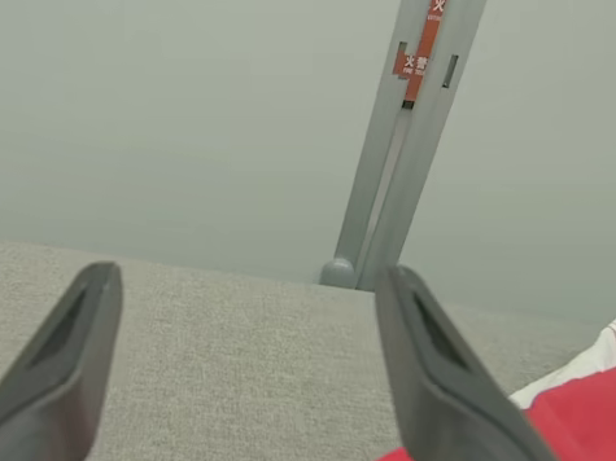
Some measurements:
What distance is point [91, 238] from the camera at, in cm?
74.8cm.
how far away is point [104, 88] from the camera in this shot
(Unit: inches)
26.7in.
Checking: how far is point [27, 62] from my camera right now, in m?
0.656m.
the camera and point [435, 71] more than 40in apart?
No.
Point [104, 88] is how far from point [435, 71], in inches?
14.2in.
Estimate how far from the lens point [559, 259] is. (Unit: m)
0.832m.
